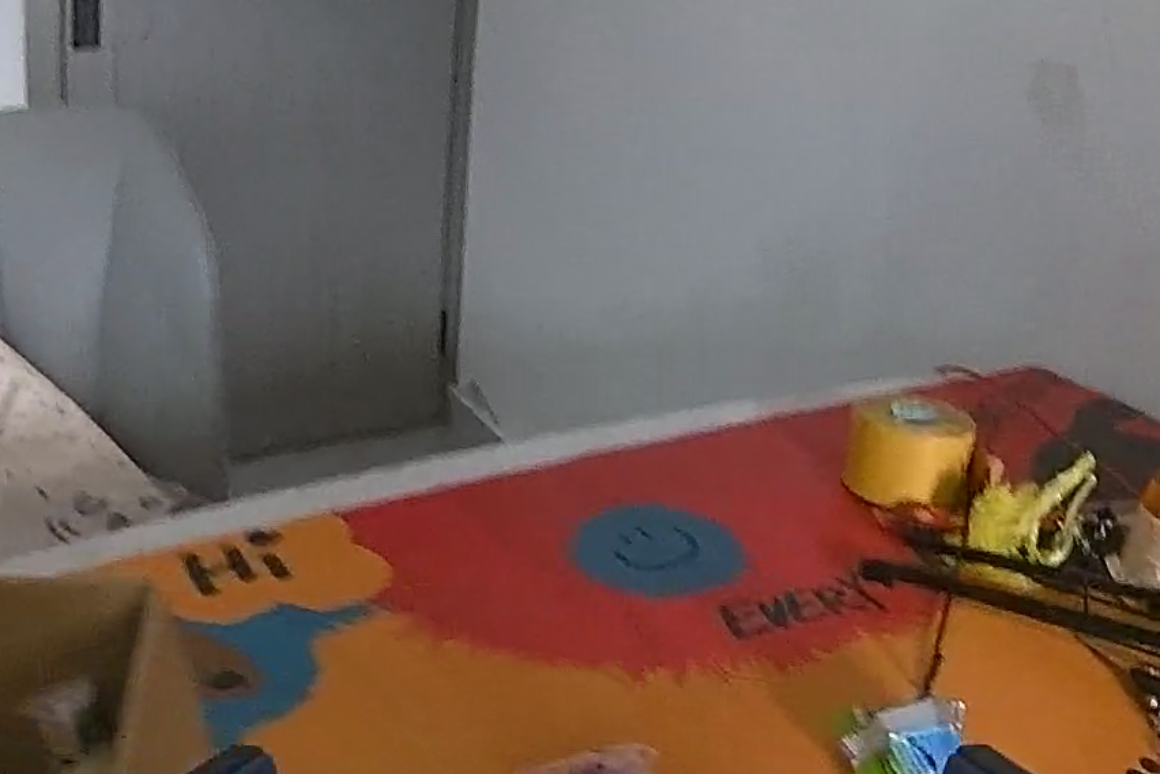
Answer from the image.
1. Which side, right or left, should the arm veer to deliberately nudge the yellow tape roll?
right
2. Hooking the yellow tape roll and towing it rightward across the picture would take it which way, away from the centre or toward the centre?
away from the centre
